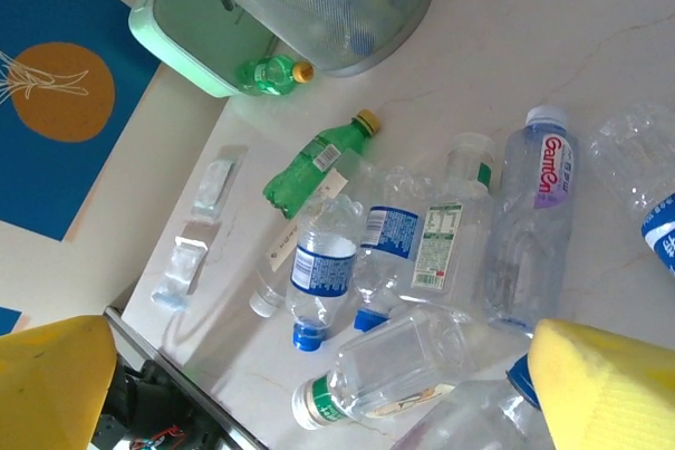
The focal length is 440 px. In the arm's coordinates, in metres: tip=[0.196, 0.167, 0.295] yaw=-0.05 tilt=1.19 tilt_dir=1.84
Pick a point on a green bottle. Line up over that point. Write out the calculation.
Green bottle: at (293, 184)
Spot straight below the gripper: (602, 438)
Offset right in the image ≈ -0.220 m
Offset up in the image ≈ 0.259 m
Image right, in the arm's axes = (cos(yaw), sin(yaw)) = (cos(-0.05), sin(-0.05)) = (0.999, -0.050)
Image up, in the arm's axes = (-sin(yaw), cos(yaw)) = (0.050, 0.999)
Move = offset right * image right + offset up * image up = -0.220 * (0.999, -0.050) + 0.259 * (0.050, 0.999) = (-0.207, 0.270) m
Goal = tip + move = (0.196, 0.167) + (-0.207, 0.270) = (-0.011, 0.437) m
Distance to move = sqrt((-0.207)^2 + 0.270^2) = 0.340 m
Already lined up (within 0.02 m)? 0.340 >= 0.02, so no
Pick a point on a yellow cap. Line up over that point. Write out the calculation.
Yellow cap: at (366, 117)
Spot straight below the gripper: (602, 438)
Offset right in the image ≈ -0.137 m
Offset up in the image ≈ 0.338 m
Image right, in the arm's axes = (cos(yaw), sin(yaw)) = (cos(-0.05), sin(-0.05)) = (0.999, -0.050)
Image up, in the arm's axes = (-sin(yaw), cos(yaw)) = (0.050, 0.999)
Move = offset right * image right + offset up * image up = -0.137 * (0.999, -0.050) + 0.338 * (0.050, 0.999) = (-0.120, 0.345) m
Goal = tip + move = (0.196, 0.167) + (-0.120, 0.345) = (0.076, 0.512) m
Distance to move = sqrt((-0.120)^2 + 0.345^2) = 0.365 m
Already lined up (within 0.02 m)? 0.365 >= 0.02, so no
